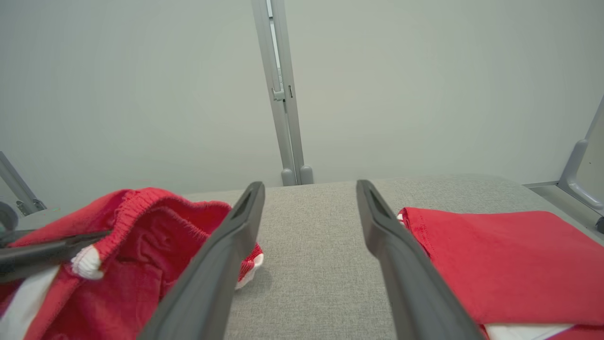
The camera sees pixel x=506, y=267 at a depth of 0.21 metres.
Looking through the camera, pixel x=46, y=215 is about 0.46 metres away.
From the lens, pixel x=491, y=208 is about 0.32 metres away.
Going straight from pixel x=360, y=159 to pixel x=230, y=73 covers 0.44 metres.
